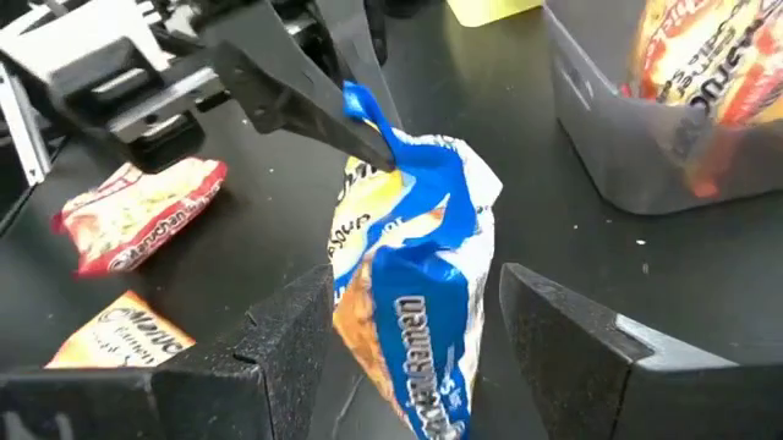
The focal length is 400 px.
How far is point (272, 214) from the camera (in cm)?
31.1
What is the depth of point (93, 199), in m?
0.309
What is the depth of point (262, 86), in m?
0.161
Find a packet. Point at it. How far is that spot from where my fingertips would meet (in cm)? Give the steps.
Where the fingertips would meet: pixel (427, 284), depth ≈ 10.9 cm
Packet: pixel (411, 240), depth ≈ 12.0 cm
Ahead = object depth − fingertip depth = 12.0 − 10.9 = 1.1 cm
Right of the fingertips ≈ -0.4 cm
Down from the fingertips ≈ -1.2 cm
Distance = √(ahead² + right² + down²) = √(1.1² + (-0.4)² + (-1.2)²) = 1.7 cm
